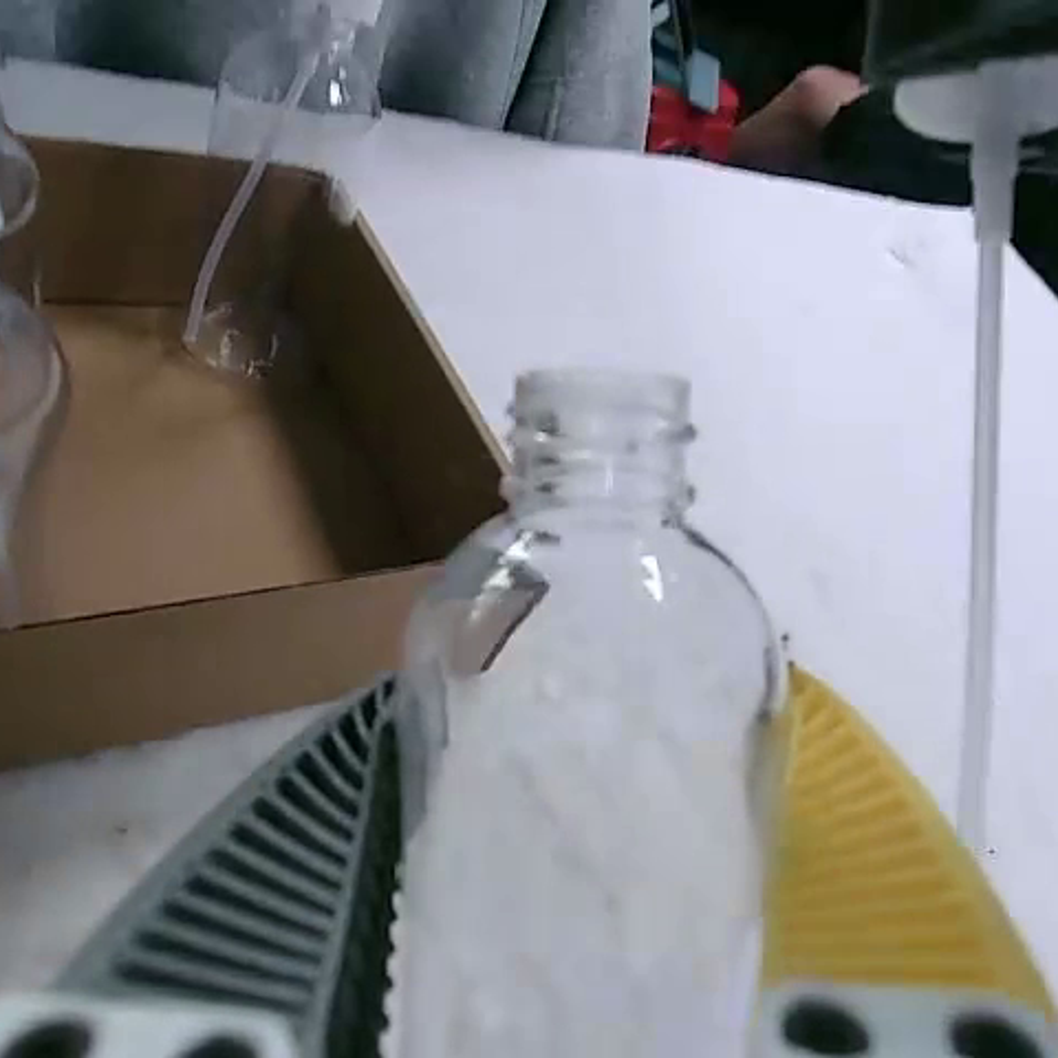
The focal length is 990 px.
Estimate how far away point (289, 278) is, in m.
0.351
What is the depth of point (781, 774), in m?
0.103
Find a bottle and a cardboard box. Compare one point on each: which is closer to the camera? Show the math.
Bottle: pixel (591, 662), depth ≈ 9.8 cm
Cardboard box: pixel (225, 538), depth ≈ 30.2 cm
Depths: 9.8 < 30.2
Closer: bottle
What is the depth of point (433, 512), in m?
0.300
